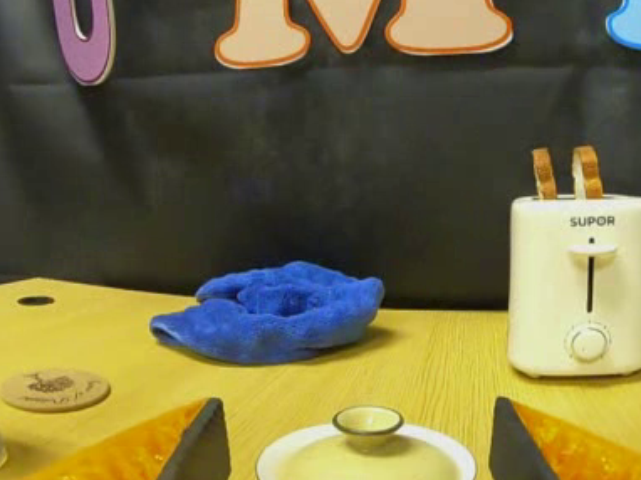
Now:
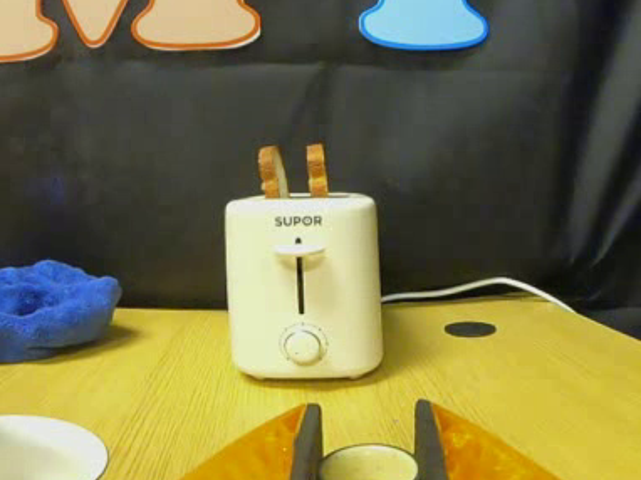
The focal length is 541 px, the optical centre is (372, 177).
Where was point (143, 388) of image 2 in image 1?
[420, 387]
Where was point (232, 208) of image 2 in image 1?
[518, 209]
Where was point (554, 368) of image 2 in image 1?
out of view
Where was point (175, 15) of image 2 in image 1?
[427, 21]
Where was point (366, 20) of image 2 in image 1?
[613, 23]
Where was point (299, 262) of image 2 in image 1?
[591, 261]
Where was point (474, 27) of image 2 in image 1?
out of view
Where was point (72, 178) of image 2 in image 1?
[328, 181]
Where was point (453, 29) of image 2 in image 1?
out of view
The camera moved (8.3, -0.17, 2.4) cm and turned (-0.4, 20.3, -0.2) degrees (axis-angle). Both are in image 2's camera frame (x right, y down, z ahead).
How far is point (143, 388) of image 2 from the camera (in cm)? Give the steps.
In image 1: (420, 387)
Lens distortion: too large to triangulate
Depth ≈ 40.2 cm
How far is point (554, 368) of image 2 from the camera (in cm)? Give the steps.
In image 1: out of view, so can't triangulate
Depth ≈ 43.7 cm
